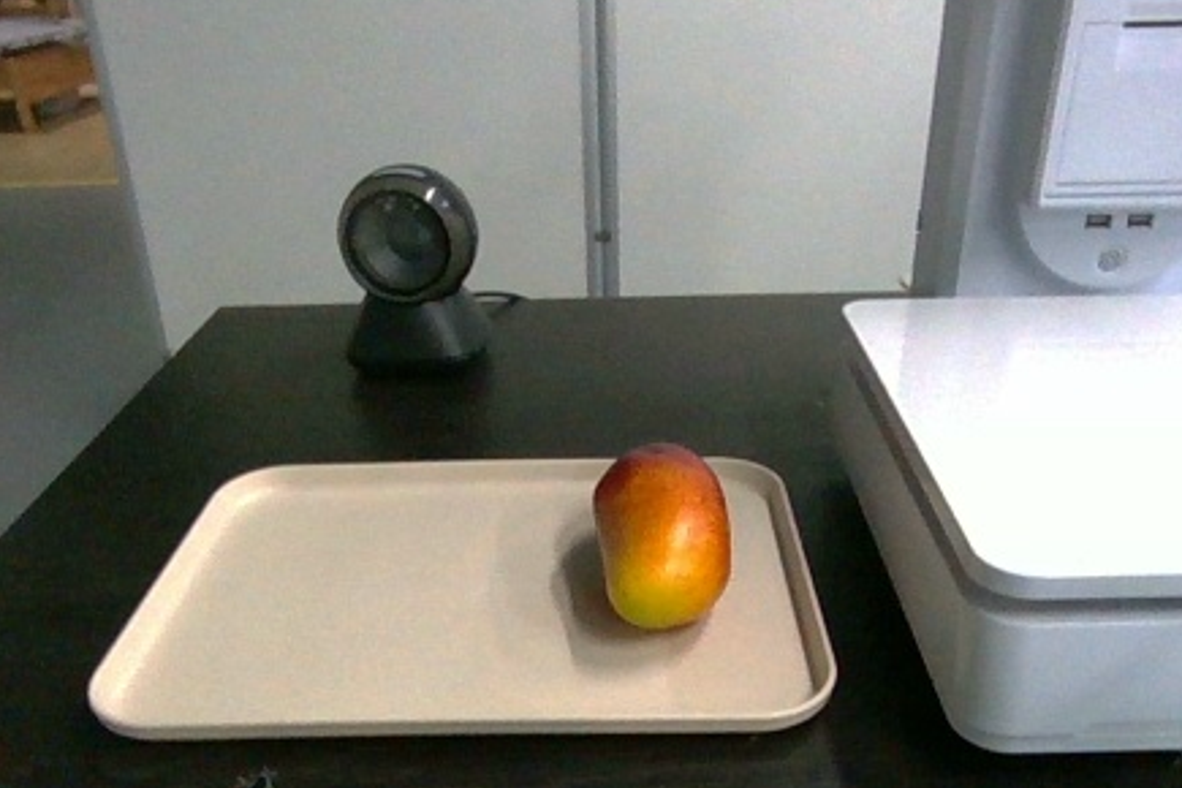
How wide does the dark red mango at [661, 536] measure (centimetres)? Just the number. 5.7
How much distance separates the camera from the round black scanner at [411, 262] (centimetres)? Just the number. 72.7
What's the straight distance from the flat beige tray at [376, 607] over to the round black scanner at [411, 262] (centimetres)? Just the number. 31.5
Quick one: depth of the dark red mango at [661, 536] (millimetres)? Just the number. 457
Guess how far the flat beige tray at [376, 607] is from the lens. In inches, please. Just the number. 19.7
